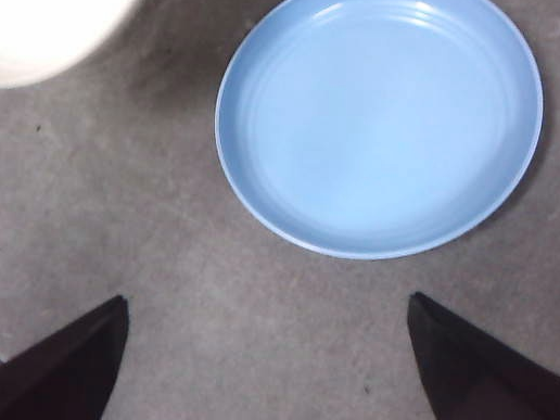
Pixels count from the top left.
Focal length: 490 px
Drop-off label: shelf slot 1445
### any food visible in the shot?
No, no food visible.

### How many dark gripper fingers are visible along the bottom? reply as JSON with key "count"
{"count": 2}

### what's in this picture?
An empty light blue plate on a grey-brown surface, with part of a blurry white rounded object at the top left and dark gripper fingers at the bottom.

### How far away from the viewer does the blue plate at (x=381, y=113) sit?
32.4 cm

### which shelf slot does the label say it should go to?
It should go to shelf slot 1445.

